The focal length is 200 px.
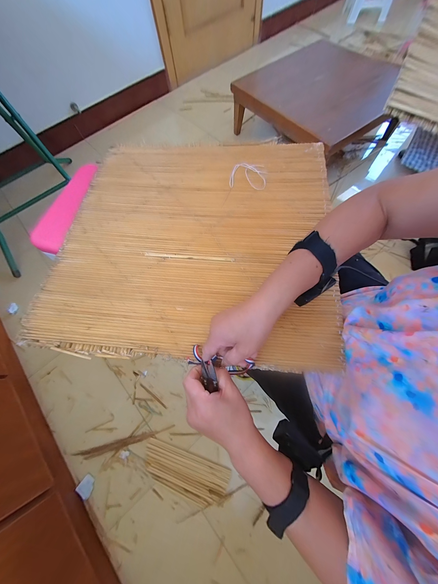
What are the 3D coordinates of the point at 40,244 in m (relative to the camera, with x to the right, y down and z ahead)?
(-0.396, -0.106, 0.433)

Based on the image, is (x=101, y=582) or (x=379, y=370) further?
(x=101, y=582)

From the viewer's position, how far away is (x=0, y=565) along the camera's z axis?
1.272 feet

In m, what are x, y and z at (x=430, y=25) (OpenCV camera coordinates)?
(0.621, -0.782, 0.573)

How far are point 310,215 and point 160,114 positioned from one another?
1.46m

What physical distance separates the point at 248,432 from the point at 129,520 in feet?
2.17

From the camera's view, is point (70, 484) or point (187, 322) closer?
point (187, 322)

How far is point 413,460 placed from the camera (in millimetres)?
175

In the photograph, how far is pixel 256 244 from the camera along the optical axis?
388mm

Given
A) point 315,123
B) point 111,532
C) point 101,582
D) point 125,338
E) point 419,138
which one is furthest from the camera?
point 315,123

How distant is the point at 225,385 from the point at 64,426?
2.452 feet

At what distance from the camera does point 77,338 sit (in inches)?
13.03

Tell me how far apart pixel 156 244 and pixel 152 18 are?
1.50 metres

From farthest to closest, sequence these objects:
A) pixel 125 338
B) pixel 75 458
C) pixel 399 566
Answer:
pixel 75 458, pixel 125 338, pixel 399 566

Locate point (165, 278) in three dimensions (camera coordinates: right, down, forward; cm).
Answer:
(-10.1, -2.5, 37.0)

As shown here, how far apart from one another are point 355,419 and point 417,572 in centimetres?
10.9

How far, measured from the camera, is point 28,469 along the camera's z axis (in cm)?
53.0

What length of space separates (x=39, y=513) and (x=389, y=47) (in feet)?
10.52

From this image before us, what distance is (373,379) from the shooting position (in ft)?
0.77

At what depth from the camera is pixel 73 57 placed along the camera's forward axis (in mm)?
1005

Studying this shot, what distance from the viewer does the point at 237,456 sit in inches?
9.65

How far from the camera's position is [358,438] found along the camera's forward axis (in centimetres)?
22.1

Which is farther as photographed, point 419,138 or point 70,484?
point 419,138
